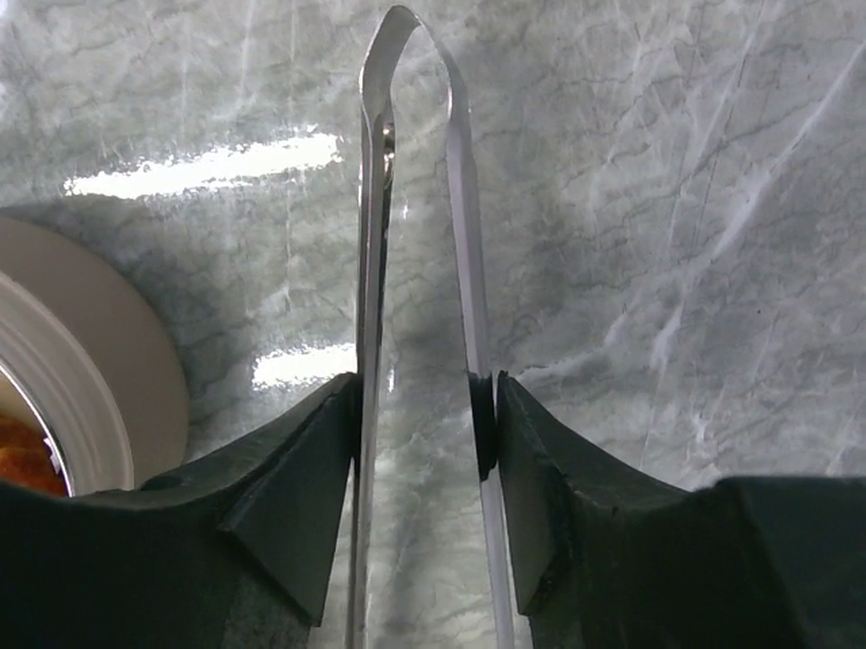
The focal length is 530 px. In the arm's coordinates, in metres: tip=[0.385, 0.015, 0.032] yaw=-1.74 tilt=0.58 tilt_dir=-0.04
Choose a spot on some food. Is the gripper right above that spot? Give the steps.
Food: at (25, 456)
Spot straight below the gripper: (432, 358)
Offset right in the image ~ -0.102 m
Offset up in the image ~ -0.011 m
Image right, in the arm's axes = (cos(yaw), sin(yaw)) = (cos(-1.74), sin(-1.74)) = (-0.168, -0.986)
Image up, in the arm's axes = (-sin(yaw), cos(yaw)) = (0.986, -0.168)
Move = offset right * image right + offset up * image up = -0.102 * (-0.168, -0.986) + (-0.011) * (0.986, -0.168) = (0.006, 0.102) m
New position = tip + move = (0.385, 0.015) + (0.006, 0.102) = (0.391, 0.117) m
Length of the move = sqrt(0.006**2 + 0.102**2) = 0.102 m
Lined up (within 0.02 m)? 0.102 >= 0.02, so no
